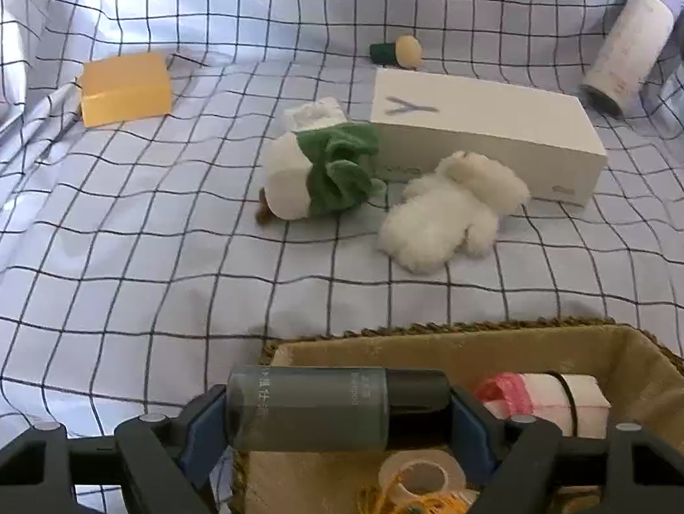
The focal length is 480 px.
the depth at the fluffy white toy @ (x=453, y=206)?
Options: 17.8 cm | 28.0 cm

28.0 cm

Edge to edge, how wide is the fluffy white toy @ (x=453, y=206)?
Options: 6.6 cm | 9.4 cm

6.6 cm

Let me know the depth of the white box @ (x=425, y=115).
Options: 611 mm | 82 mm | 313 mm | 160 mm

313 mm

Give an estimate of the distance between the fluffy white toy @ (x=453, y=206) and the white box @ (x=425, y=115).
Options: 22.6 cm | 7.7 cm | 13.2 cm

7.7 cm

